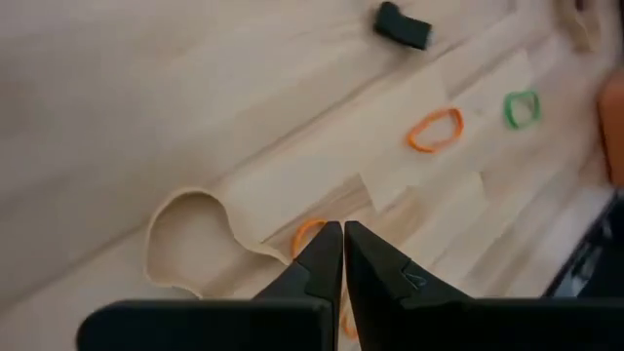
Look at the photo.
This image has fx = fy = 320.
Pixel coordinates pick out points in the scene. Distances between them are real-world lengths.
The straight-line distance between the spot at pixel <436, 27> and the spot at pixel <417, 21> is 4.5 cm.
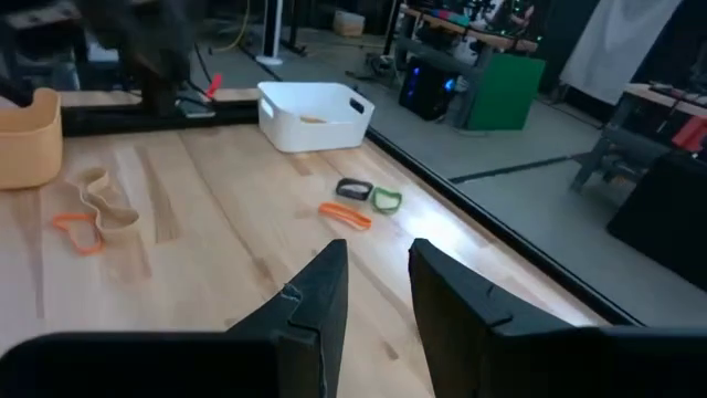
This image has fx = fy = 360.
The straight-line distance between the spot at pixel <382, 40> and the spot at pixel <171, 189> is 568.3 cm.
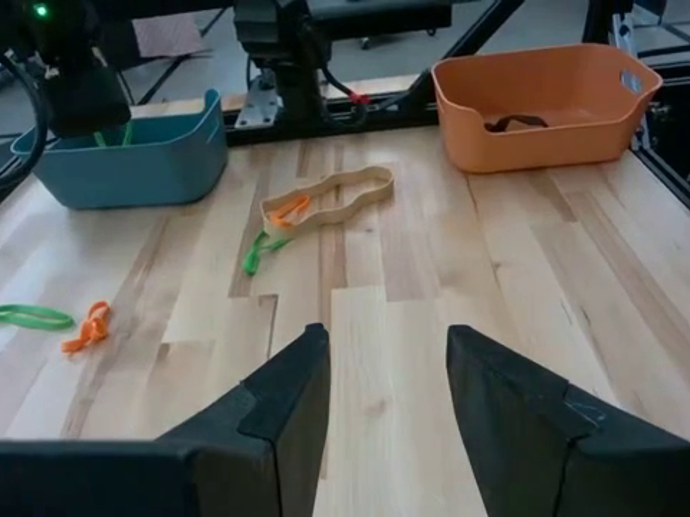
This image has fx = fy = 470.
The straight-line distance between the spot at pixel <341, 287> and the spot at pixel <403, 325> is 6.5 cm.
